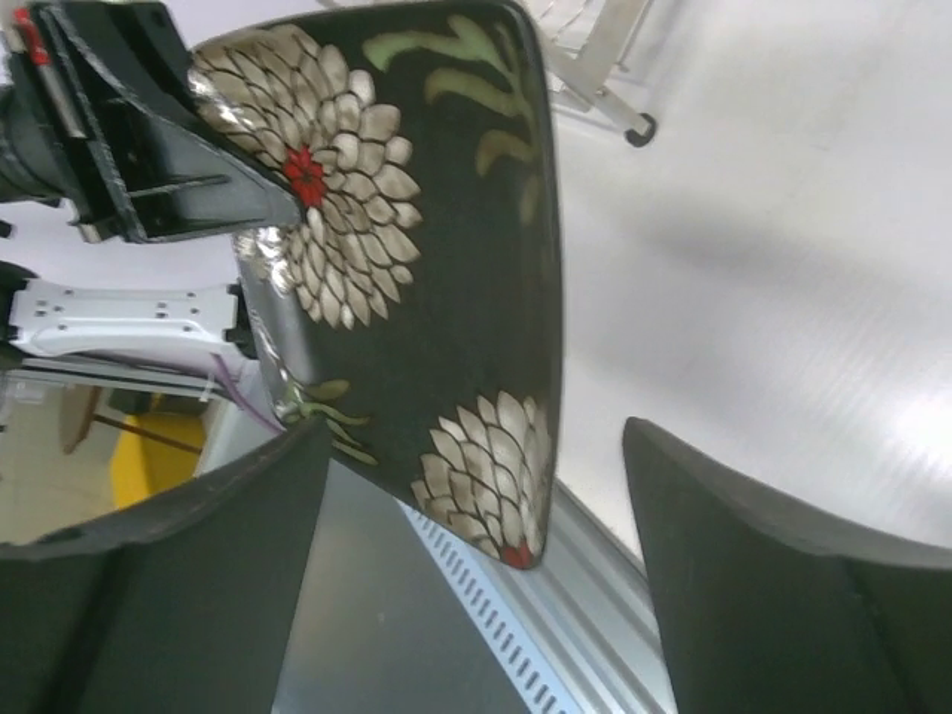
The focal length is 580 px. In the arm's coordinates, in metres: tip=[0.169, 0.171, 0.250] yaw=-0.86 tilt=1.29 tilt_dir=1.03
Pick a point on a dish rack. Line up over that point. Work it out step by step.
Dish rack: at (583, 66)
Spot straight below the gripper: (805, 478)
Gap right in the image ≈ -0.071 m
Gap up in the image ≈ 0.264 m
Image right, in the arm's axes = (cos(yaw), sin(yaw)) = (cos(-0.86), sin(-0.86)) = (0.652, -0.758)
Image up, in the arm's axes = (-sin(yaw), cos(yaw)) = (0.758, 0.652)
Move = gap right * image right + gap up * image up = -0.071 * (0.652, -0.758) + 0.264 * (0.758, 0.652) = (0.154, 0.226) m
Target = tip + move = (0.169, 0.171) + (0.154, 0.226) = (0.323, 0.397) m
Length of the move = sqrt(0.154^2 + 0.226^2) = 0.273 m
Lined up before moving (within 0.02 m)? 0.273 >= 0.02, so no
